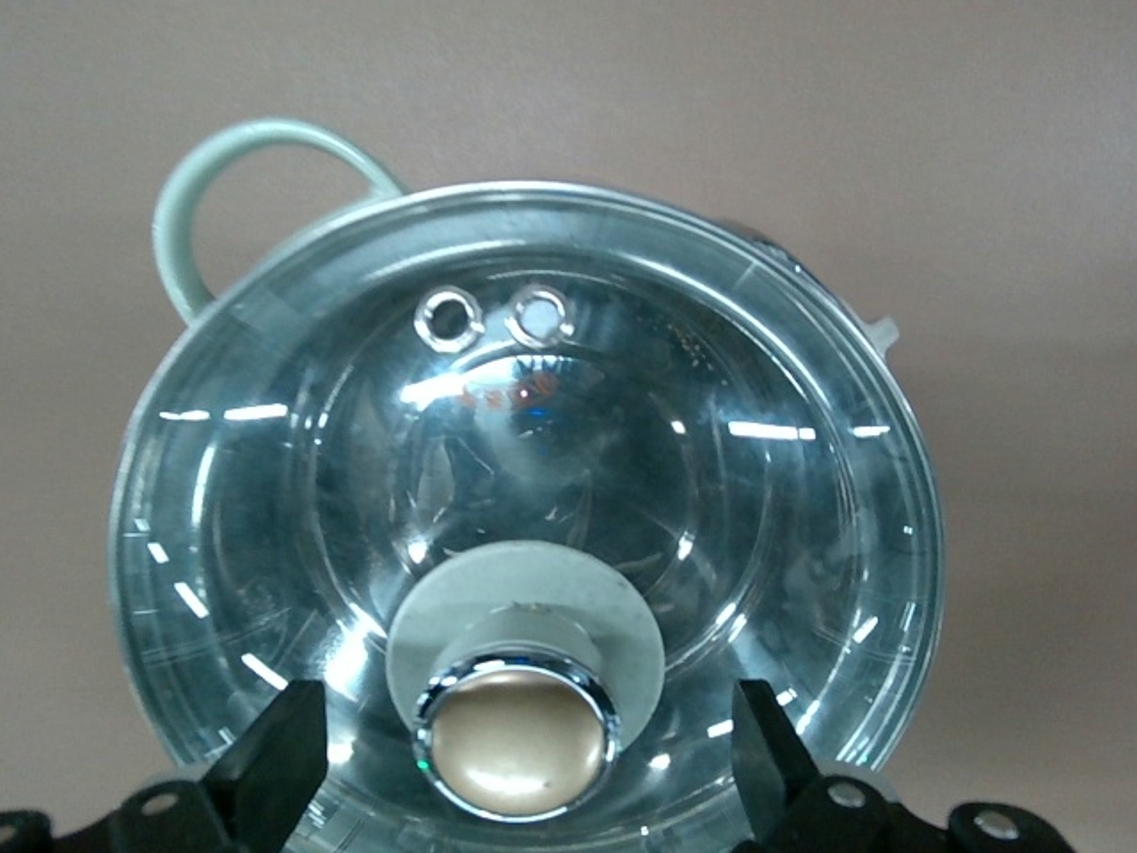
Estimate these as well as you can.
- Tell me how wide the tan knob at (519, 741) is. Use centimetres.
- Approximately 3.7 centimetres
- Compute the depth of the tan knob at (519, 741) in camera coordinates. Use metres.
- Approximately 0.144 metres
